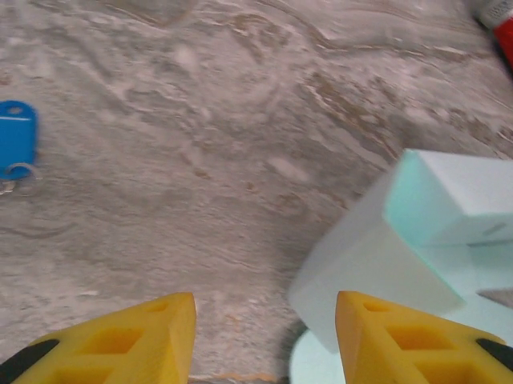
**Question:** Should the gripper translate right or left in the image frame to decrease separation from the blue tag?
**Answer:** left

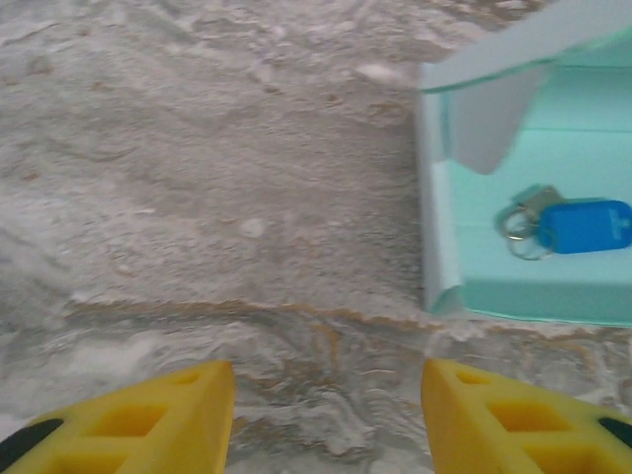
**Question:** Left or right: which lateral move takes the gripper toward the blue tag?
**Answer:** right

